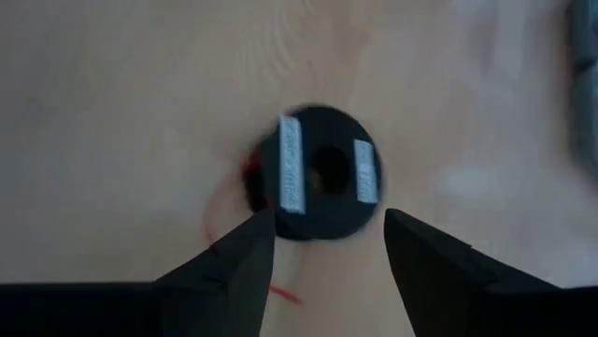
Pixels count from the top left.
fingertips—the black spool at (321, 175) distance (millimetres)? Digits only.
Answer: 50
